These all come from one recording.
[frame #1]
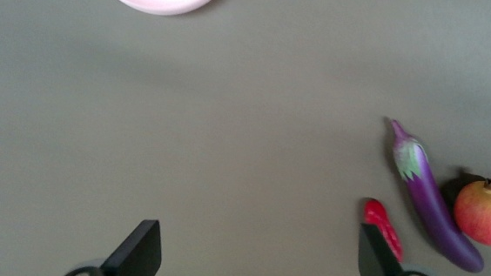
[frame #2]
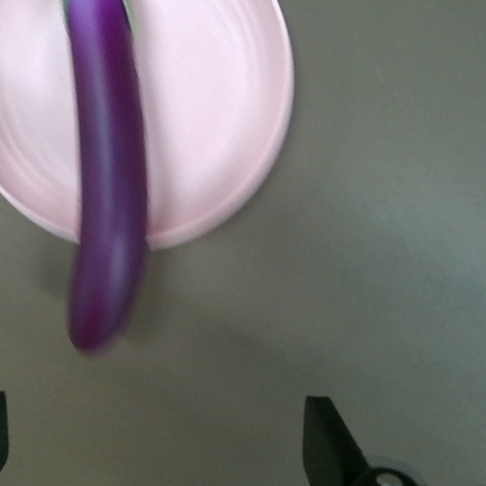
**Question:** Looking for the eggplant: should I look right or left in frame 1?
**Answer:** right

